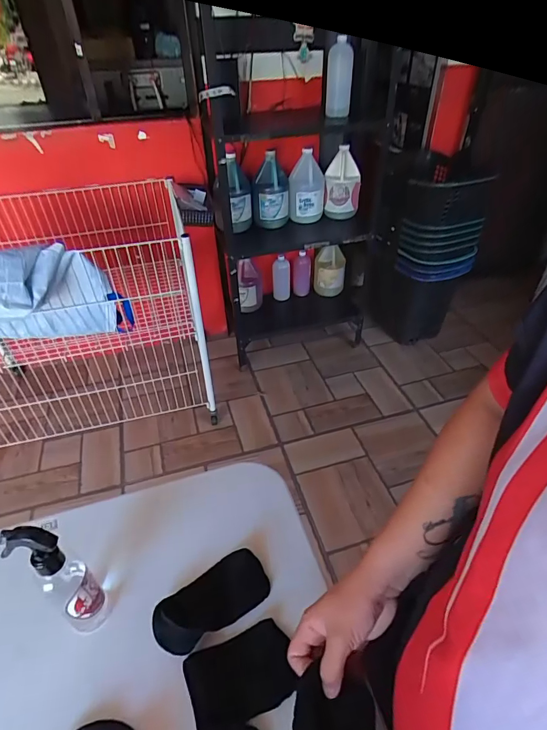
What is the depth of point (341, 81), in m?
1.320
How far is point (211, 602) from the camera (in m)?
0.486
